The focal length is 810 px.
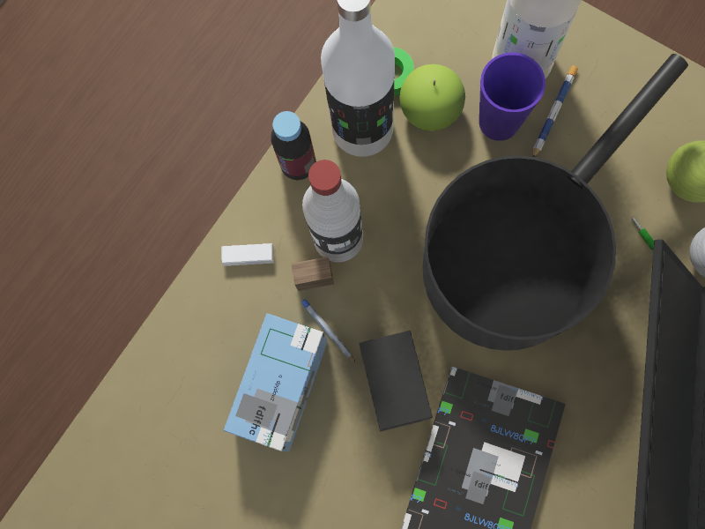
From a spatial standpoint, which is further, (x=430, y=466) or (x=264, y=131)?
(x=264, y=131)

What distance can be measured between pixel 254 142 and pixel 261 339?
2.963 ft

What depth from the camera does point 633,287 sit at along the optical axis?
956 mm

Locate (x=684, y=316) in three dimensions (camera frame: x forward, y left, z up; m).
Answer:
(0.865, -0.353, -0.055)

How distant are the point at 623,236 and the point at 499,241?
148mm

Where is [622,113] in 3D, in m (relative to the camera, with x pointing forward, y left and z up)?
(0.873, -0.290, 0.162)

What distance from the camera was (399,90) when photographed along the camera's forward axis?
101.1 centimetres

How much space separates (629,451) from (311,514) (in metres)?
0.365

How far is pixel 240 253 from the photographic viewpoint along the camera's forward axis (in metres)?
0.968

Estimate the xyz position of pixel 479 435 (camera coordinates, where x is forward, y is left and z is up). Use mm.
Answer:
(913, -143, -192)

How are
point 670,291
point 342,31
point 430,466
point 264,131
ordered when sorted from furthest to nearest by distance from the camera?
1. point 264,131
2. point 430,466
3. point 670,291
4. point 342,31

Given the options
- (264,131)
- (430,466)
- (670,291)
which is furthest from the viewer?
(264,131)

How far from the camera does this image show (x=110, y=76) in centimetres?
176.3

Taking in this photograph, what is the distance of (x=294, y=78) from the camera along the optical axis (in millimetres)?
1745

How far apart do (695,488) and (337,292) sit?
455 millimetres

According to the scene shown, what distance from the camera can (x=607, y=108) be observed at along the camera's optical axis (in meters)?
1.007

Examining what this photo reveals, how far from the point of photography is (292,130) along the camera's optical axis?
88.6 cm

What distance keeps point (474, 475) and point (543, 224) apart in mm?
306

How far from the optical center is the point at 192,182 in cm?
170.1

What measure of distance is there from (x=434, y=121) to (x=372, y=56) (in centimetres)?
18.3

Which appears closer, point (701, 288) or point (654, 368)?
point (654, 368)

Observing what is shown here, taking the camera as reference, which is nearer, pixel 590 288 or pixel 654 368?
pixel 654 368

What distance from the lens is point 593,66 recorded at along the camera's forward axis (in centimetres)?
102.1
